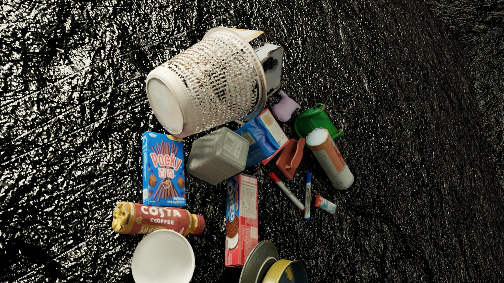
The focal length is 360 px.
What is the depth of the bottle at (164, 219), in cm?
69.6
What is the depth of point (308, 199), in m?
1.032
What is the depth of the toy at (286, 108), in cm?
108.8
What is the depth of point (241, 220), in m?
0.799
